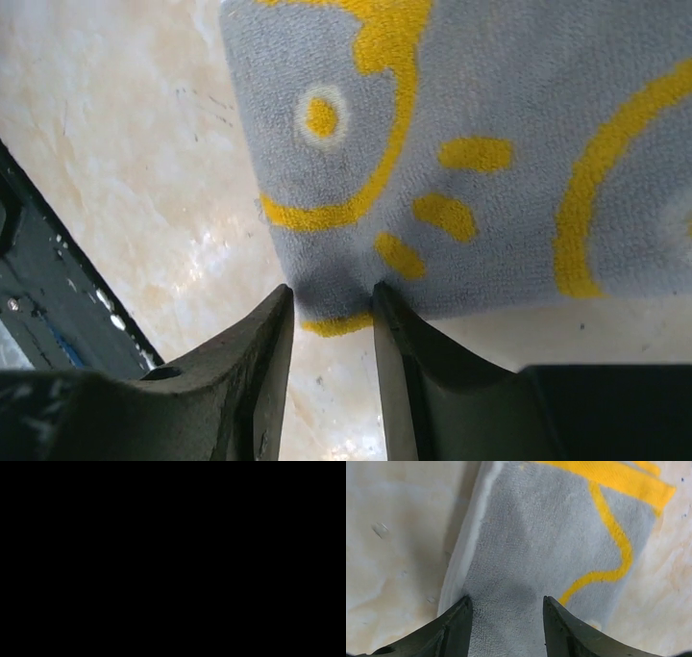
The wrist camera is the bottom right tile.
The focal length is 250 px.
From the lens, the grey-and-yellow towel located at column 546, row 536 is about 0.16 meters away.
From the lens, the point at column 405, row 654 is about 0.06 meters away.
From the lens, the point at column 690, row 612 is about 0.30 meters away.
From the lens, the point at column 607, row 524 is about 0.18 meters away.
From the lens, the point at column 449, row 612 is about 0.11 meters away.
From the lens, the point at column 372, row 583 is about 0.12 meters away.
